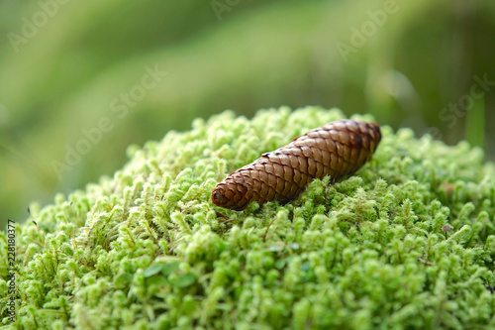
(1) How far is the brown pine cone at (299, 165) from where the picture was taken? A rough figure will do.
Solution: 35 cm
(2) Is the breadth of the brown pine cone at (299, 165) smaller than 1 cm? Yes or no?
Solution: no
